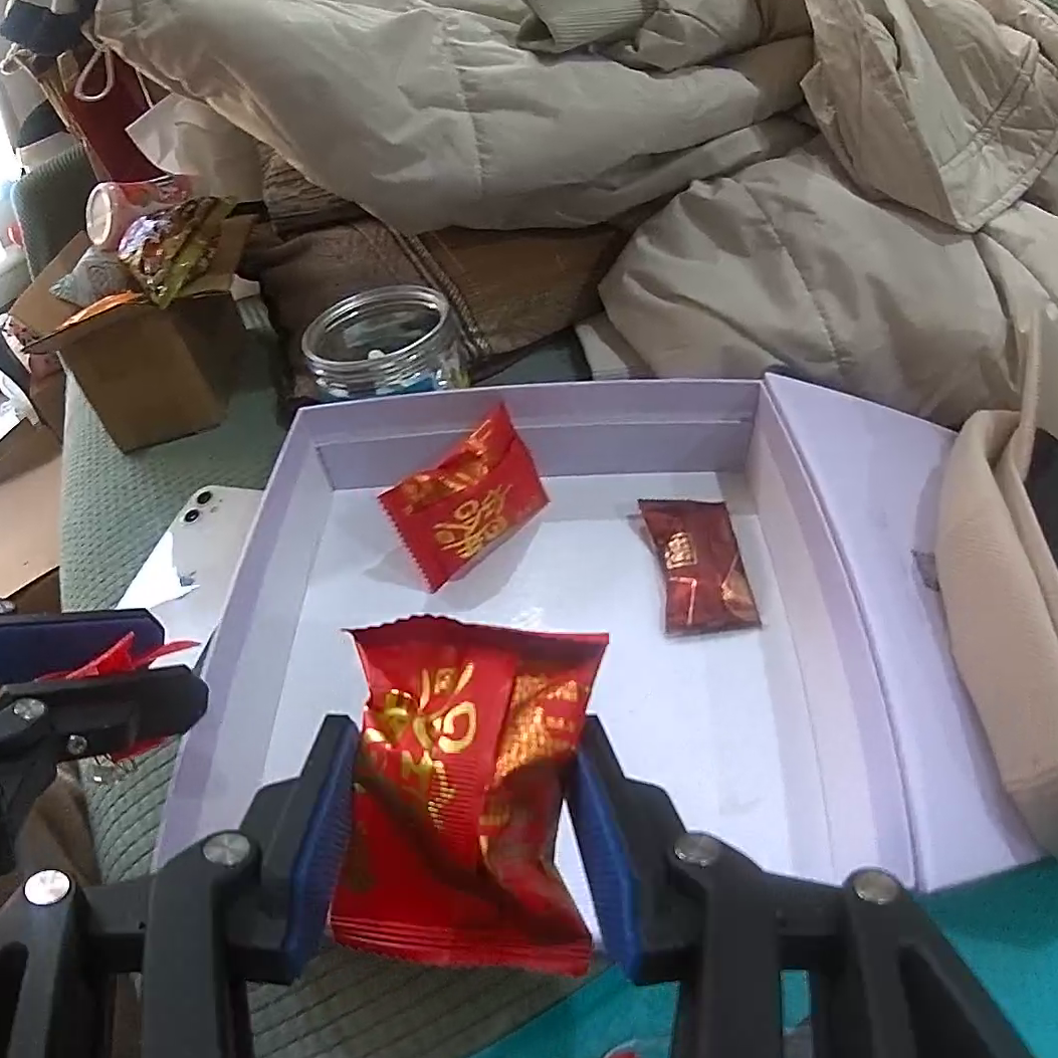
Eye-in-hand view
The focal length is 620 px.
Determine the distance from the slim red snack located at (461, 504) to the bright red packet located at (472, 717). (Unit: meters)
roughly 0.154 meters
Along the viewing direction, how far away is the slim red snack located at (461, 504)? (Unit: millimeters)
The slim red snack located at (461, 504) sits about 254 millimeters away.
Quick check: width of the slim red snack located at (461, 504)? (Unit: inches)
Looks like 1.7 inches.
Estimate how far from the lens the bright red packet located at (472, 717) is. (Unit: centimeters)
Somewhere near 10.9 centimeters.
